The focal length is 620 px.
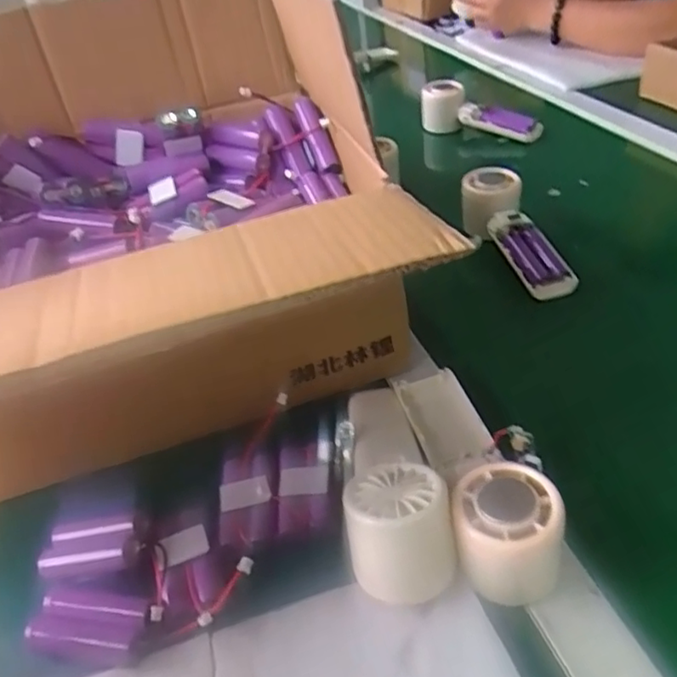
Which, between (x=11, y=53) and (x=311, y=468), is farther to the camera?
(x=11, y=53)

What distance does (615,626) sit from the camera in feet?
1.032

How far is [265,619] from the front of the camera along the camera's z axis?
1.099 ft

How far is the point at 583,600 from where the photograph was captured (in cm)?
32.6

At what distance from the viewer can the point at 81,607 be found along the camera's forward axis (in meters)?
0.353

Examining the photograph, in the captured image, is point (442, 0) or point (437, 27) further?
point (442, 0)

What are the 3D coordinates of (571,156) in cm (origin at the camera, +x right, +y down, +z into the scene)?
(27.3, -21.2, 72.5)

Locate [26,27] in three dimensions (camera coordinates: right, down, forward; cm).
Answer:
(-25.9, -25.8, 51.4)

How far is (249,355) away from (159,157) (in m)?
0.223

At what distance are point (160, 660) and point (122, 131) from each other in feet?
1.315

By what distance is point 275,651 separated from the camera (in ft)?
1.048

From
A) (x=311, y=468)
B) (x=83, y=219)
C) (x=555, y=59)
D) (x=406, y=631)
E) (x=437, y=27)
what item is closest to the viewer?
(x=406, y=631)

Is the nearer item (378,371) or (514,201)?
(378,371)

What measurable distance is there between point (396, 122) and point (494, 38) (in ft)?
1.336

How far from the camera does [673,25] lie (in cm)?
92.6

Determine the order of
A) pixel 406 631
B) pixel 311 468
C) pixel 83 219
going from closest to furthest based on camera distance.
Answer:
pixel 406 631
pixel 311 468
pixel 83 219

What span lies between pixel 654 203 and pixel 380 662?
536 mm

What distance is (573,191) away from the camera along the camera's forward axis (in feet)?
2.237

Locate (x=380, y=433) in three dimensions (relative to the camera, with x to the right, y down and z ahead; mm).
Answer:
(28, 62, 407)

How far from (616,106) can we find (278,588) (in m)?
0.835

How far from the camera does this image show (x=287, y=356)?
16.62 inches

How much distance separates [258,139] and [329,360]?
0.187 metres

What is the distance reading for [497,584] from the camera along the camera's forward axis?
32.0cm
